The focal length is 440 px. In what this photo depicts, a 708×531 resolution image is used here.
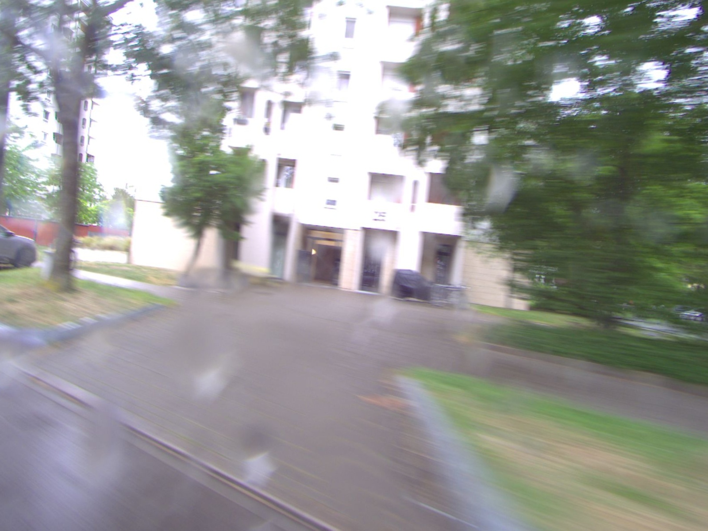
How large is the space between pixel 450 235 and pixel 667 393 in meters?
14.2

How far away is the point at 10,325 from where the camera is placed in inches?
231

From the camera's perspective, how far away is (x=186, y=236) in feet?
55.4

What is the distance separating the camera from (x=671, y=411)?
5733mm

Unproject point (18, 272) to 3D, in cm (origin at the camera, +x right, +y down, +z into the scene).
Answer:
(-970, 20, 1263)

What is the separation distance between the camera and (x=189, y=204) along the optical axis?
1428cm

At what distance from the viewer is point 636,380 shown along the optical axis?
7334mm

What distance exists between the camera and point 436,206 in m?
20.1

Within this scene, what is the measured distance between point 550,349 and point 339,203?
51.0 feet

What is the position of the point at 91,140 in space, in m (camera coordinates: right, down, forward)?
(-42.92, -19.59, 71.90)

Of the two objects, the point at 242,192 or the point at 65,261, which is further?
the point at 242,192

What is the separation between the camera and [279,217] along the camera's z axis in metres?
21.6

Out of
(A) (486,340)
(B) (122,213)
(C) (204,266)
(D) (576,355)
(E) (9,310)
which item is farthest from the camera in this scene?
(B) (122,213)

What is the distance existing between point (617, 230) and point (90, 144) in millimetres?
81880

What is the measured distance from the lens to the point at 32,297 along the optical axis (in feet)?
24.6

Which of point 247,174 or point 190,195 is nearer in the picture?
point 190,195

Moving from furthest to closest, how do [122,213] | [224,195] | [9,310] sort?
[122,213] > [224,195] > [9,310]

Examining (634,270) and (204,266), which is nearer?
(634,270)

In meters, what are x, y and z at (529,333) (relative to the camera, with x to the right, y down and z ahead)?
(3.43, 1.28, 8.49)

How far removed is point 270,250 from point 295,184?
3636mm

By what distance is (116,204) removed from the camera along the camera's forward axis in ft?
160

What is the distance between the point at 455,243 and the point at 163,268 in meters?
14.1

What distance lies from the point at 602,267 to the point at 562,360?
6.11 feet
